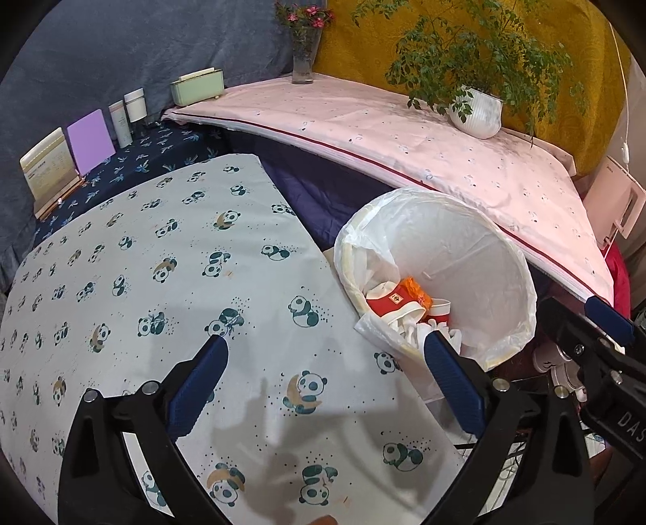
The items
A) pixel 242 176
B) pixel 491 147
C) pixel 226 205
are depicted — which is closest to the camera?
pixel 226 205

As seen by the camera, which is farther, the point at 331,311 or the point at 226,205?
the point at 226,205

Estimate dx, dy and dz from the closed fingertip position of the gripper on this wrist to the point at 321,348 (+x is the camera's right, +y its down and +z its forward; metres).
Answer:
(-0.002, 0.034, 0.062)

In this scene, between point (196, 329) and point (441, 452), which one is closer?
point (441, 452)

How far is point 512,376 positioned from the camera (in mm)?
406

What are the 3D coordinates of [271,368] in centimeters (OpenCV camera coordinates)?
(-4.1, 8.3, 18.1)

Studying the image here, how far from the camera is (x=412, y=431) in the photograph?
0.147m

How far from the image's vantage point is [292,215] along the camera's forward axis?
31.4cm

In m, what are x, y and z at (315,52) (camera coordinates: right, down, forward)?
(-0.041, -0.951, 0.826)

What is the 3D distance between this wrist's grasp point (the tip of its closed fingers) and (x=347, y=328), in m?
0.079

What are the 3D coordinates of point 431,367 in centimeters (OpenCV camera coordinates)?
(4.9, 4.8, 9.9)

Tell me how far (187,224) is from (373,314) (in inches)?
10.10

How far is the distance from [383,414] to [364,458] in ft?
0.124

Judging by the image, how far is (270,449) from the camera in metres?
0.139

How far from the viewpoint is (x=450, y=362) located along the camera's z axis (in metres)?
0.083

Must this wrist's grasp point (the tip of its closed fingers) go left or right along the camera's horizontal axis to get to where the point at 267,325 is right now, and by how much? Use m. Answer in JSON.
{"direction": "left", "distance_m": 0.048}

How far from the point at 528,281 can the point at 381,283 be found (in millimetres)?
240

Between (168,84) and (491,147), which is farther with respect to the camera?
(168,84)

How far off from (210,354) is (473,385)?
3.97 inches

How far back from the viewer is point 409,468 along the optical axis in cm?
12.7

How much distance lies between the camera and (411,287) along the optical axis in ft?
1.331

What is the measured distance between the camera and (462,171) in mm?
357

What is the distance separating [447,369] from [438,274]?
0.348m

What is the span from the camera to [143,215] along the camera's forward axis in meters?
0.306

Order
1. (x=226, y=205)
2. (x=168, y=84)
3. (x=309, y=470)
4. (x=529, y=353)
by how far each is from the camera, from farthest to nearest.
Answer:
(x=168, y=84) > (x=529, y=353) > (x=226, y=205) > (x=309, y=470)

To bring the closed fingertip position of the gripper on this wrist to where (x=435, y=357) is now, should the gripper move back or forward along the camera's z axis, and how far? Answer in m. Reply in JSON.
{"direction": "back", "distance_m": 0.035}

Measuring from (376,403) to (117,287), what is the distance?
302 mm
